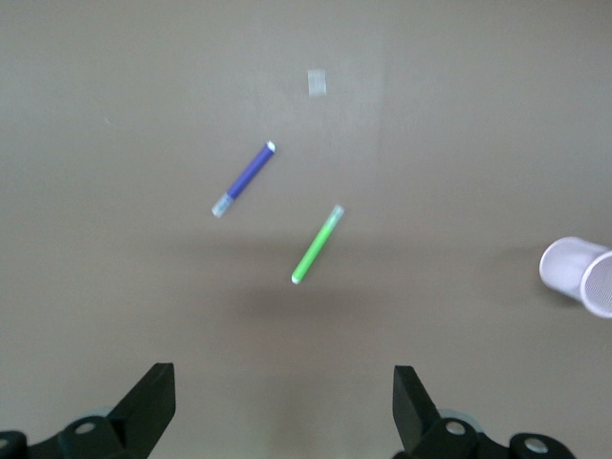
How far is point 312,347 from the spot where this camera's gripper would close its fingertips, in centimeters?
44.4

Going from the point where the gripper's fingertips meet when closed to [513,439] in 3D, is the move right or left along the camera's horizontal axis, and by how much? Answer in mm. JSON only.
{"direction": "right", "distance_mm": 66}

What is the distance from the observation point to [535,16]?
19.30 inches

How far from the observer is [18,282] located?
1.872ft

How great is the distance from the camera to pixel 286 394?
24.00 inches

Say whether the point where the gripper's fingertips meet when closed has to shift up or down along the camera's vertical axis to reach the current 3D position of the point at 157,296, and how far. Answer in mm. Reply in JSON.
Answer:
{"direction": "down", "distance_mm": 36}

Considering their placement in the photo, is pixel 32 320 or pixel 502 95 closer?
pixel 502 95

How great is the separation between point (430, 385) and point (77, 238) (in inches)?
23.71

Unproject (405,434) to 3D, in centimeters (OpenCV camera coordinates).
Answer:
(3.4, 7.1, 13.1)

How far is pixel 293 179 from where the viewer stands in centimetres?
53.7

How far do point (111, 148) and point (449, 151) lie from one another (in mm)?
485

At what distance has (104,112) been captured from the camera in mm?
517

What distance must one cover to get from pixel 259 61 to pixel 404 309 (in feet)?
1.378

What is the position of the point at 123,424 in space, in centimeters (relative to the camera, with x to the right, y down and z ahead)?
(-5.7, 5.9, 11.3)

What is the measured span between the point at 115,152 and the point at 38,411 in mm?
459

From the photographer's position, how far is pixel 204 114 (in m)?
0.518

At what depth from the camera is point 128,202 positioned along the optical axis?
1.785 ft

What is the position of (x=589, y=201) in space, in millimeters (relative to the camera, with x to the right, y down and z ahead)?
(414, -48, 541)

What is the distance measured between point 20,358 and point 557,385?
34.64 inches

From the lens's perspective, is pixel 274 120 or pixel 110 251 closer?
pixel 274 120

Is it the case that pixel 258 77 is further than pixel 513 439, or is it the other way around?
pixel 258 77

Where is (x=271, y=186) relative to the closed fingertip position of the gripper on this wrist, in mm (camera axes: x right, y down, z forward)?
(-45, -130, 375)

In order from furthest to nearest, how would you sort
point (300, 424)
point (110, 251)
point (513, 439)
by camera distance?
point (300, 424)
point (110, 251)
point (513, 439)

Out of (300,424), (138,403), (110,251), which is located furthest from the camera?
(300,424)

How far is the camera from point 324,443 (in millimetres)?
629

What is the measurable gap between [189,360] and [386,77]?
0.522 metres

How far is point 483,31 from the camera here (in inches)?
19.44
